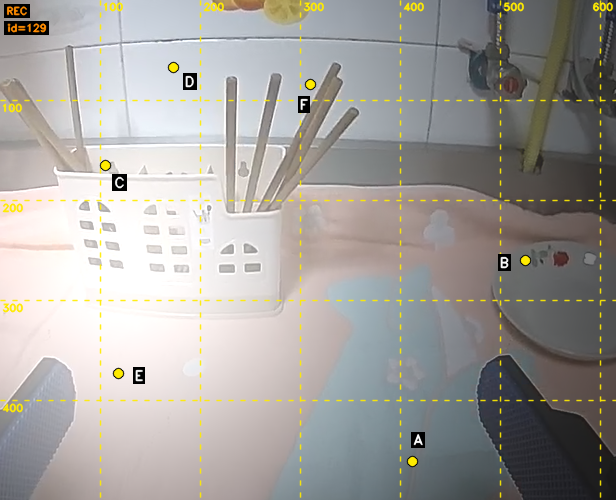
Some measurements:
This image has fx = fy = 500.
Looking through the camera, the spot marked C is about 43.3 centimeters away.
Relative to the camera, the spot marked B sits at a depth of 50.0 centimeters.
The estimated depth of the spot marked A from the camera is 32.5 centimeters.
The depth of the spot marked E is 38.4 centimeters.
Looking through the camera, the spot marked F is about 49.9 centimeters away.
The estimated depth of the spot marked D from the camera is 48.7 centimeters.
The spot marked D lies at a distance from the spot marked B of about 42.5 centimeters.
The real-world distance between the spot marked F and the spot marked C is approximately 22.2 centimeters.
